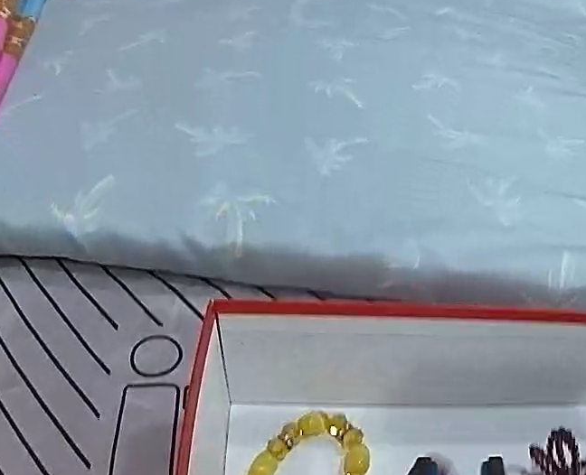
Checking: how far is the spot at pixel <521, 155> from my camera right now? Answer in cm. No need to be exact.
It's roughly 36 centimeters from the lens.
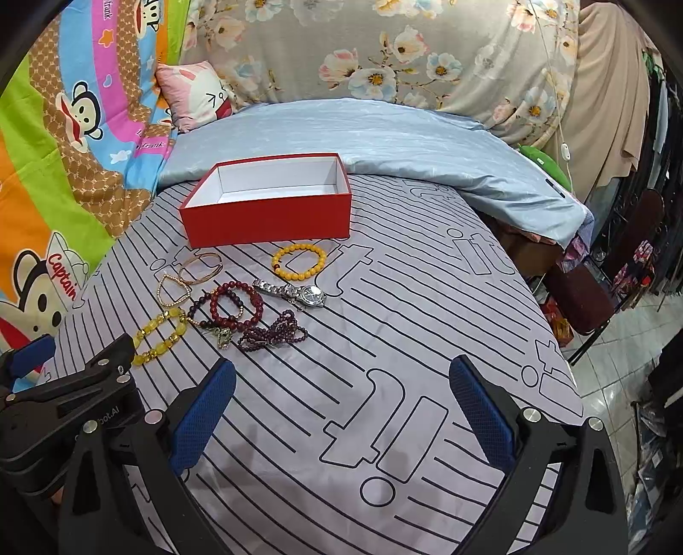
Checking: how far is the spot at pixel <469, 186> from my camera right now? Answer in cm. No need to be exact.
It's roughly 52 centimeters from the lens.
